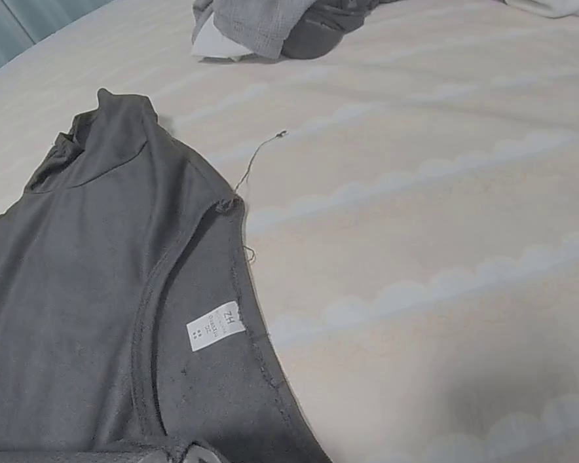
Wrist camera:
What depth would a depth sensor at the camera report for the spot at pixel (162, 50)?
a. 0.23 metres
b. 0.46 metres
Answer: b. 0.46 metres
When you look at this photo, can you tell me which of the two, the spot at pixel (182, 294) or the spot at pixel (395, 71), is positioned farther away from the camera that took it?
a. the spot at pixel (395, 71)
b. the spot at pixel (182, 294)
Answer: a. the spot at pixel (395, 71)
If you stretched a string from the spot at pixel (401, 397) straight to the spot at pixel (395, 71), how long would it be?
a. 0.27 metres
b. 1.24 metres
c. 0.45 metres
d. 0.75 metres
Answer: a. 0.27 metres
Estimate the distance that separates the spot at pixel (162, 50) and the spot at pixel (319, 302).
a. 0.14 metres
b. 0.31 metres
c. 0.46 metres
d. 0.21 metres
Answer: c. 0.46 metres
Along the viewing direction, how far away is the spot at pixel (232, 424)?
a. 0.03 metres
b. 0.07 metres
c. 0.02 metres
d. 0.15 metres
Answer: d. 0.15 metres
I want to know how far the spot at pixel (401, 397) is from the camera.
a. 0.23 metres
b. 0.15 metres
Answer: b. 0.15 metres
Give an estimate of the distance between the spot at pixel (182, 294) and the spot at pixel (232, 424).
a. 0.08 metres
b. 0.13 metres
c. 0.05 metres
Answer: a. 0.08 metres
